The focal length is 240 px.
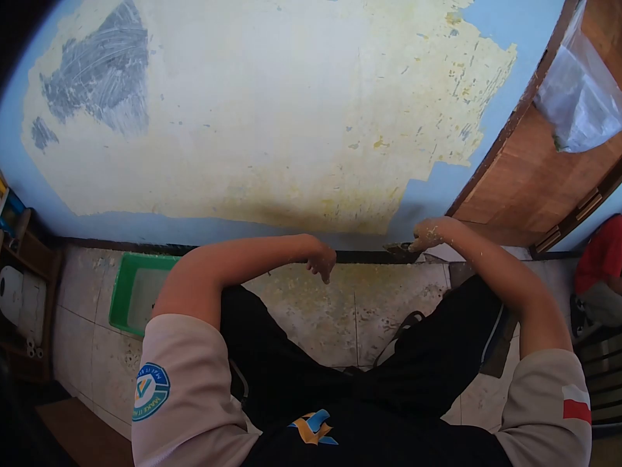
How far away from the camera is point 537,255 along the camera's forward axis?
88.2 centimetres

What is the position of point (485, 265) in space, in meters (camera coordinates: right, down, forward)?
(0.288, 0.054, 0.319)

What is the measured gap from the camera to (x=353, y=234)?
2.418 feet

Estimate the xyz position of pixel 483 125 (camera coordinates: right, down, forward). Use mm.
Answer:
(333, -220, 346)

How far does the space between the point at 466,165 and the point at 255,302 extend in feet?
1.735

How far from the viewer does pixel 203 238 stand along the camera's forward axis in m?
0.764

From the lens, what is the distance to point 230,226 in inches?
27.92

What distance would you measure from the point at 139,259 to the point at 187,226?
0.296 m

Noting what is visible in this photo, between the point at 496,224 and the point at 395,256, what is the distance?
0.622 meters

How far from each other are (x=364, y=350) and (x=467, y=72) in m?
0.839

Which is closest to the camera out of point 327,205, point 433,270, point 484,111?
point 484,111

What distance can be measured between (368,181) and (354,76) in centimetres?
26.0

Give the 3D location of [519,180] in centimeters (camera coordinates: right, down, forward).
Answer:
(72.0, -19.2, 58.5)

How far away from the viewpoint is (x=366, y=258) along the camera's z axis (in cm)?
134.0

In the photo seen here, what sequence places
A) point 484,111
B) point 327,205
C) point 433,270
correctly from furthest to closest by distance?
point 433,270
point 327,205
point 484,111

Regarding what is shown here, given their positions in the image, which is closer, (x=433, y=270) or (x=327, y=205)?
(x=327, y=205)

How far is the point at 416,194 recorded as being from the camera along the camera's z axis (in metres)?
0.551

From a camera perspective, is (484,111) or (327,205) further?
(327,205)

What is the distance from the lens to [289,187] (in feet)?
1.802

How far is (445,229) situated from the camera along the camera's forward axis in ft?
1.382

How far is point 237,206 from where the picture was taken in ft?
2.049

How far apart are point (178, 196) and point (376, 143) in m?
0.525
